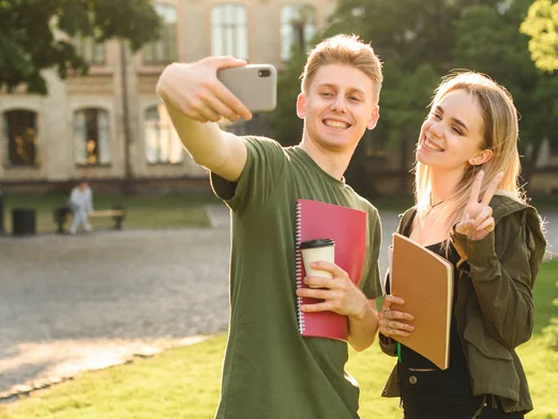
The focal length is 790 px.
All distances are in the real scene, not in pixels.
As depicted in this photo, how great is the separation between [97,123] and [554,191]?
22.2 meters

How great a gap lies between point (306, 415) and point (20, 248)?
57.2 ft

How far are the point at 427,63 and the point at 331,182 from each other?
29.8 meters

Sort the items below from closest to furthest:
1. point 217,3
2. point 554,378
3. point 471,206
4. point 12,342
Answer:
point 471,206 → point 554,378 → point 12,342 → point 217,3

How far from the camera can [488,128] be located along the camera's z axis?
109 inches

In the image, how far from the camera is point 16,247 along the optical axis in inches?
750

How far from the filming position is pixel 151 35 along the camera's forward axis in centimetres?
2004

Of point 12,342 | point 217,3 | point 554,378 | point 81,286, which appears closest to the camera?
point 554,378

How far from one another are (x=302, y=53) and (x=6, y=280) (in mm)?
24226

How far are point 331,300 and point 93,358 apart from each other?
570 centimetres

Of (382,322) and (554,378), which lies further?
(554,378)

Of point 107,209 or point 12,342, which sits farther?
point 107,209

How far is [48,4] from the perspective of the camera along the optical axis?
61.4ft

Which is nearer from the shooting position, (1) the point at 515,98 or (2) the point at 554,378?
(2) the point at 554,378

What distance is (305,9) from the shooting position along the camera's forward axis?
39.5 metres

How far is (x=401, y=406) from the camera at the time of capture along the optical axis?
9.95 feet

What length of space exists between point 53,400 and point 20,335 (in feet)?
9.59

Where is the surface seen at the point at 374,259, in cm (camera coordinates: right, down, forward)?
(35, 18, 291)

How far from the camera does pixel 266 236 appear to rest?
247 centimetres

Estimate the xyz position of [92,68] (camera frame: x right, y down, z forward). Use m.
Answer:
(-9.01, -6.84, 38.45)

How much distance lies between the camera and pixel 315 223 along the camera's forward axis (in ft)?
8.24

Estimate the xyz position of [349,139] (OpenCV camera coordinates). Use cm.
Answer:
(24, -23, 265)

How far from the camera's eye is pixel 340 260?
262cm
